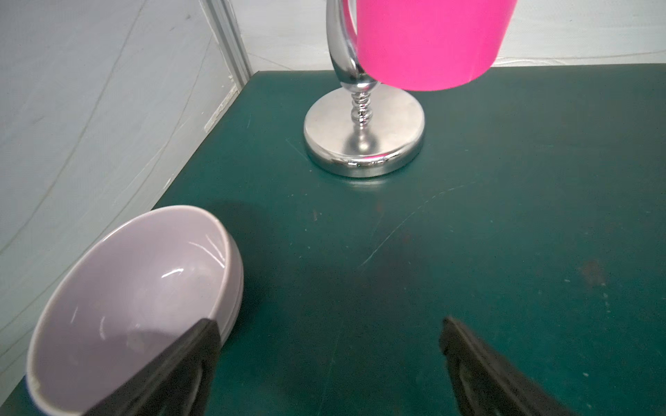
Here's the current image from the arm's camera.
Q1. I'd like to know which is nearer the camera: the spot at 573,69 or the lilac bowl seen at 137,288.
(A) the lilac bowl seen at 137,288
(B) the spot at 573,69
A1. (A)

